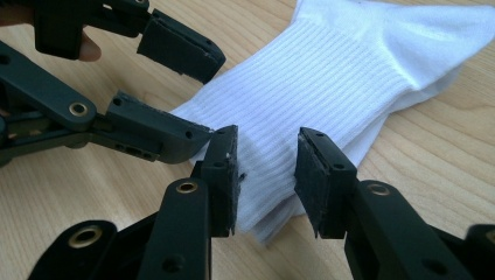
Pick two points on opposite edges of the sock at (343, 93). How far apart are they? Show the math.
Physical size ≈ 7.4 cm
Endpoints: (287, 29), (377, 132)
Apparent size = √((377 − 287)² + (132 − 29)²) = 137 px
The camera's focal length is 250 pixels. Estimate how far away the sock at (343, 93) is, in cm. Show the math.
Distance from the camera = focal length × physical size ÷ apparent size = 250 × 7.4 ÷ 137 = 13.5 cm
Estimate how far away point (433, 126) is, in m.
0.131
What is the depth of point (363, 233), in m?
0.064
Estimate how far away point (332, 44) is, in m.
0.133
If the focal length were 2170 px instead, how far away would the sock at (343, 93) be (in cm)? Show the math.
Distance from the camera = focal length × physical size ÷ apparent size = 2170 × 7.4 ÷ 137 = 117.2 cm
